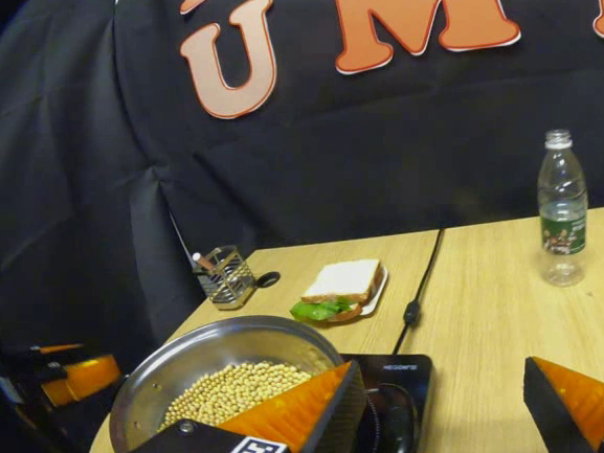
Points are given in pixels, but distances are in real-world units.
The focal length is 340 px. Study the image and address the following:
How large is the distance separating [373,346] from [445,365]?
0.10 m

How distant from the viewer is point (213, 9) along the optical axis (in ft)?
2.16

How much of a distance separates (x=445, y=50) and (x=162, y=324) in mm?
979

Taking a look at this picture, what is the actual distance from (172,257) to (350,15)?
0.79 meters

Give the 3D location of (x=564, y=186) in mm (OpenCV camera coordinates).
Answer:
(285, -52, 284)

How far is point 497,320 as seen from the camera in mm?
340

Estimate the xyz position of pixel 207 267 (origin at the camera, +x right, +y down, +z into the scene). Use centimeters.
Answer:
(-16.9, 7.7, 56.8)

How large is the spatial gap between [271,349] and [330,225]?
0.50 meters

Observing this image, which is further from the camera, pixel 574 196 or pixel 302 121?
pixel 302 121

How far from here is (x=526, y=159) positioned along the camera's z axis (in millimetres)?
530

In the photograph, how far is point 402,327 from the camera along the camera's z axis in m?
0.40

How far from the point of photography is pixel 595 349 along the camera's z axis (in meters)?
0.22

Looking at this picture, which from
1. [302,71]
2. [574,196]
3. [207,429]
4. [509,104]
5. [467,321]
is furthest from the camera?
[302,71]

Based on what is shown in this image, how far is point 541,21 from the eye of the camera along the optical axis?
15.10 inches

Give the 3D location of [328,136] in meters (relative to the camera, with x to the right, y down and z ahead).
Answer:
(0.047, -0.214, 0.691)

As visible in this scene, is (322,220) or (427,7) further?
(322,220)

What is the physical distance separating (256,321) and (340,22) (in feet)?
1.97

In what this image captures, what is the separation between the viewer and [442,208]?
0.66m

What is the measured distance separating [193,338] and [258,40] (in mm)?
657

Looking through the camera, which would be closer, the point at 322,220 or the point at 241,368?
the point at 241,368

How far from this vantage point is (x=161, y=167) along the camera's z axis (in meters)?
0.91

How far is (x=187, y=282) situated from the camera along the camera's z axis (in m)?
0.92

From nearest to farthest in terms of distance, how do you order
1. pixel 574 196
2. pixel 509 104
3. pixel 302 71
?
1. pixel 574 196
2. pixel 509 104
3. pixel 302 71
